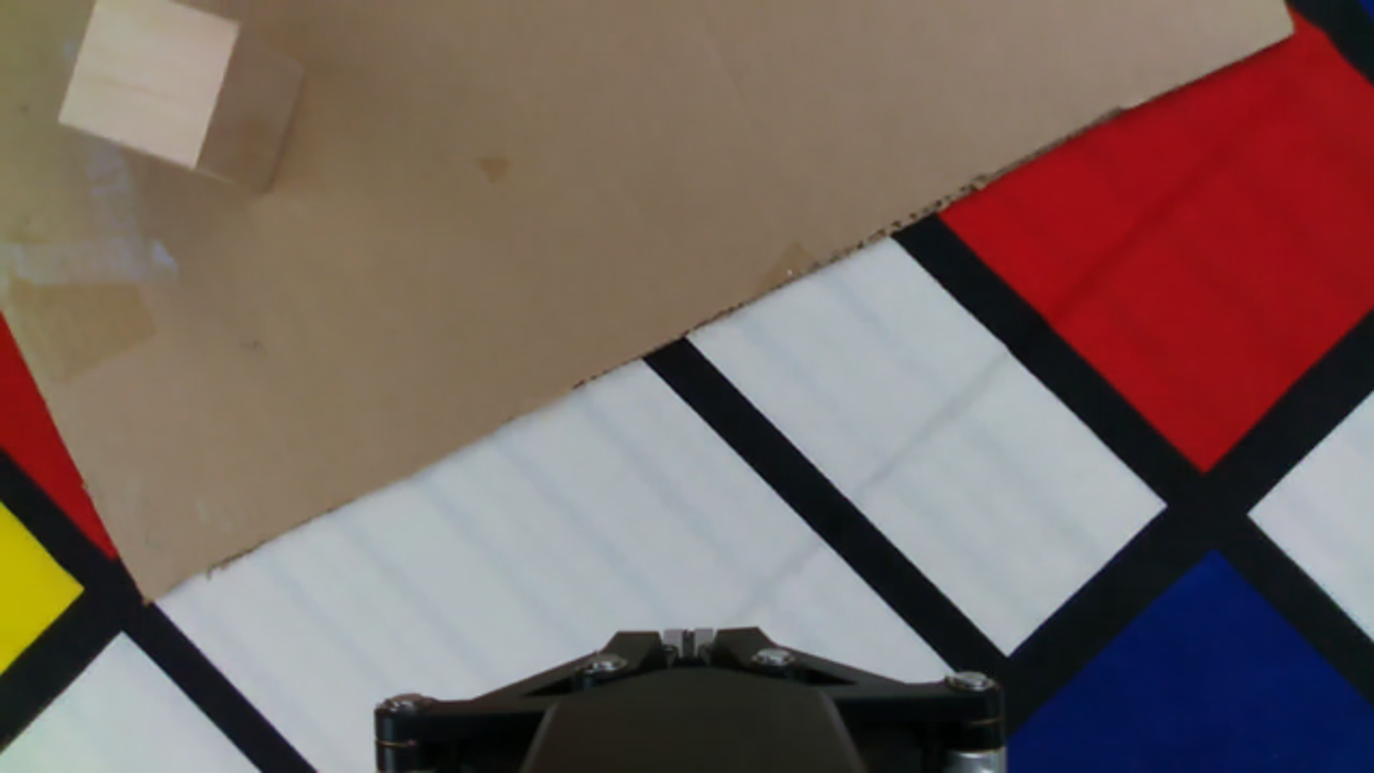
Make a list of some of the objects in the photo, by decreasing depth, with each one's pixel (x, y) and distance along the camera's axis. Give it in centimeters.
- brown cardboard sheet: [475, 213], 43.9 cm
- wooden cube: [185, 86], 38.4 cm

